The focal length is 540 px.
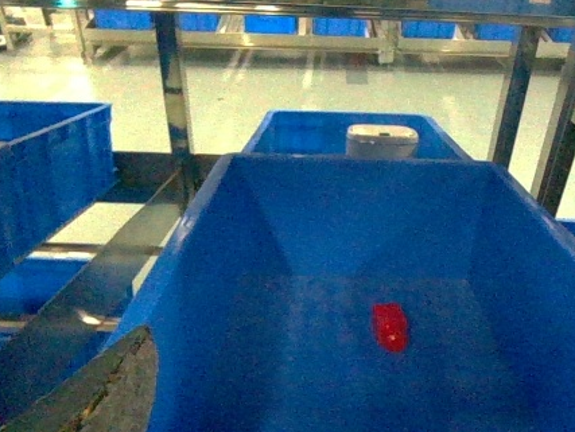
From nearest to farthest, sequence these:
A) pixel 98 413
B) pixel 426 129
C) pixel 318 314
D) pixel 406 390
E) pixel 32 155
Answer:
pixel 98 413, pixel 406 390, pixel 318 314, pixel 32 155, pixel 426 129

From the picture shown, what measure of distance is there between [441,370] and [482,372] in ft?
0.15

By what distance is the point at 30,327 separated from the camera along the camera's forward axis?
1.813 ft

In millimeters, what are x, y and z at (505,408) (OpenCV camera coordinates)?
(214, 189, 506)

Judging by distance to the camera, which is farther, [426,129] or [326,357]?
[426,129]

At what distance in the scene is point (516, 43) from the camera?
964mm

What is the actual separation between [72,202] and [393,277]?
1.949ft

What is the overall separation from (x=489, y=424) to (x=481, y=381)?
6.2 cm

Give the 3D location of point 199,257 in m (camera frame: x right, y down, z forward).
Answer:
(-0.078, 0.038, 0.491)

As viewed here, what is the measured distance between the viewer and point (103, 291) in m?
0.74

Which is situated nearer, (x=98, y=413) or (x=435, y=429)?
(x=98, y=413)

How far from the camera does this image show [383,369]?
0.57 meters

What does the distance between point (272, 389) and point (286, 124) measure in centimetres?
66.3

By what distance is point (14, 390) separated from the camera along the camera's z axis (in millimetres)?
521

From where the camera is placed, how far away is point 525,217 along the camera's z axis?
54.5 centimetres

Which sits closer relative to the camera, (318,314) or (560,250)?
(560,250)

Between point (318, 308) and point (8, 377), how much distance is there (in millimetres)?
336

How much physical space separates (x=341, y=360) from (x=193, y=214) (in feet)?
0.74

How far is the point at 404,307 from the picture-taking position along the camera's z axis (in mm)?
673

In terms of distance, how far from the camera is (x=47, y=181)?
89.3 centimetres

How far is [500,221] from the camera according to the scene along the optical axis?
61.8 cm

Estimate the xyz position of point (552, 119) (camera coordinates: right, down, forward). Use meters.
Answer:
(0.520, -0.191, 1.014)

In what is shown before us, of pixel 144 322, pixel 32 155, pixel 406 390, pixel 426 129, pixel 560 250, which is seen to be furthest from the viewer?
pixel 426 129
